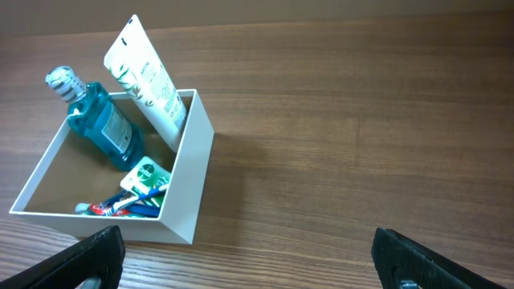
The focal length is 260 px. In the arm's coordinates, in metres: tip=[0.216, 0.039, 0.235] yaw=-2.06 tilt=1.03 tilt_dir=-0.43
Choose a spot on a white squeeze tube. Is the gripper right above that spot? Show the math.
White squeeze tube: pixel (132, 63)
Spot straight below the gripper: below the picture
Gap right in the picture ≈ -0.135 m
Gap up in the picture ≈ 0.193 m
Picture right, in the arm's axes = (cos(yaw), sin(yaw)) = (cos(-2.06), sin(-2.06)) = (-0.470, -0.883)
Picture up, in the arm's axes = (-sin(yaw), cos(yaw)) = (0.883, -0.470)
Move = gap right · picture right + gap up · picture up = -0.135 · (-0.470, -0.883) + 0.193 · (0.883, -0.470) = (0.234, 0.028) m
New position = tip + move = (0.216, 0.039) + (0.234, 0.028) = (0.450, 0.067) m
Distance to move = √(0.234² + 0.028²) = 0.236 m
Lined up (within 0.02 m)? 0.236 ≥ 0.02, so no
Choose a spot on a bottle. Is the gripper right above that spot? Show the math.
Bottle: pixel (97, 120)
Spot straight below the gripper: below the picture
Gap right in the picture ≈ -0.223 m
Gap up in the picture ≈ 0.188 m
Picture right, in the arm's axes = (cos(yaw), sin(yaw)) = (cos(-2.06), sin(-2.06)) = (-0.470, -0.883)
Picture up, in the arm's axes = (-sin(yaw), cos(yaw)) = (0.883, -0.470)
Move = gap right · picture right + gap up · picture up = -0.223 · (-0.470, -0.883) + 0.188 · (0.883, -0.470) = (0.271, 0.109) m
New position = tip + move = (0.216, 0.039) + (0.271, 0.109) = (0.487, 0.148) m
Distance to move = √(0.271² + 0.109²) = 0.292 m
Lined up (within 0.02 m)? 0.292 ≥ 0.02, so no
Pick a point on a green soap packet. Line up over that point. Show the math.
Green soap packet: pixel (147, 177)
Spot straight below the gripper: below the picture
Gap right in the picture ≈ -0.182 m
Gap up in the picture ≈ 0.147 m
Picture right, in the arm's axes = (cos(yaw), sin(yaw)) = (cos(-2.06), sin(-2.06)) = (-0.470, -0.883)
Picture up, in the arm's axes = (-sin(yaw), cos(yaw)) = (0.883, -0.470)
Move = gap right · picture right + gap up · picture up = -0.182 · (-0.470, -0.883) + 0.147 · (0.883, -0.470) = (0.215, 0.092) m
New position = tip + move = (0.216, 0.039) + (0.215, 0.092) = (0.431, 0.131) m
Distance to move = √(0.215² + 0.092²) = 0.234 m
Lined up to begin with (within 0.02 m)? 0.234 ≥ 0.02, so no
